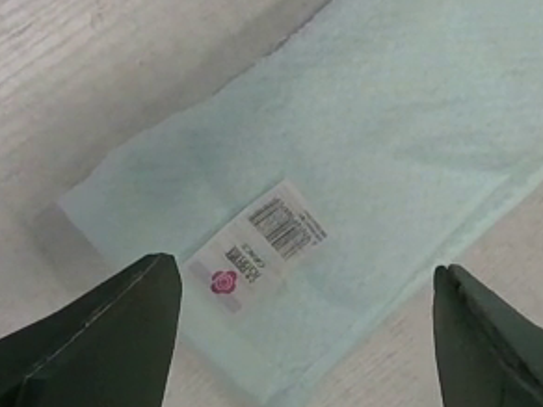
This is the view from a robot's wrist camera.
Width of the small label greater than 6 centimetres? Yes or no?
No
Estimate the actual length of the small label. Measure in centimeters.
4.7 centimetres
